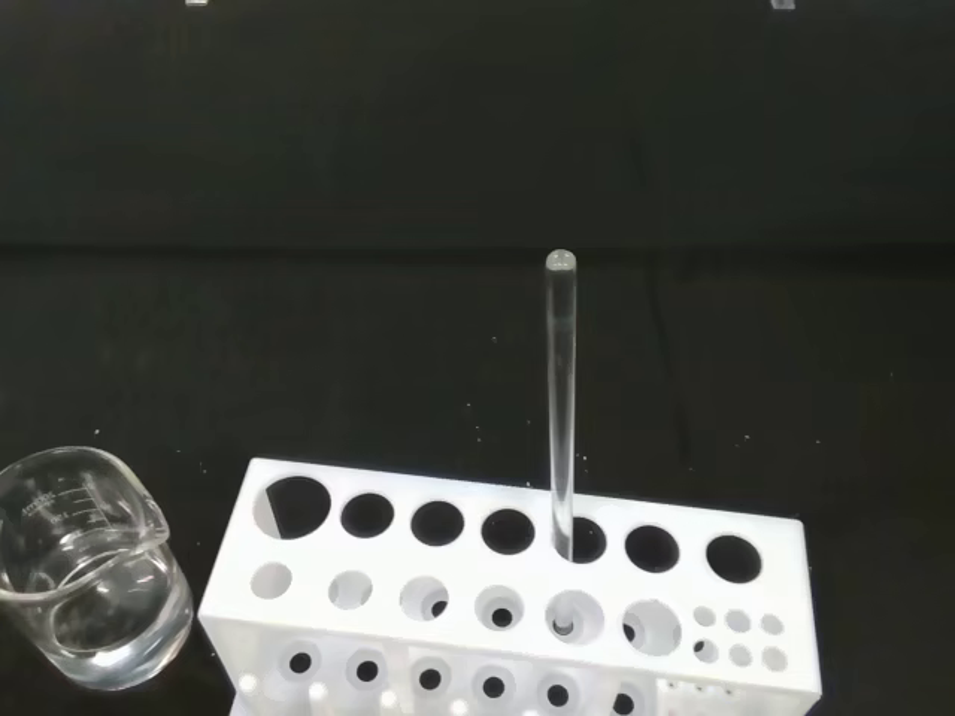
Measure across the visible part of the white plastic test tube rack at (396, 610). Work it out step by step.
Physical span ≈ 22.6 cm
Edges: (208, 587), (809, 587)
Span in the image = 809 - 208 = 601 px
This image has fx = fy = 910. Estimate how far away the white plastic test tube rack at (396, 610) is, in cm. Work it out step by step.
Distance = focal length × physical span / span in the image = 910 × 22.6 / 601 = 34.2 cm
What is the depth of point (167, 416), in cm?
50.0
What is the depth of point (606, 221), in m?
0.607
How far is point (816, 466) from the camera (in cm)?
48.7
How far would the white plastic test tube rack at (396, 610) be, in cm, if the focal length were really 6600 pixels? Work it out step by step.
Distance = focal length × physical span / span in the image = 6600 × 22.6 / 601 = 248.2 cm
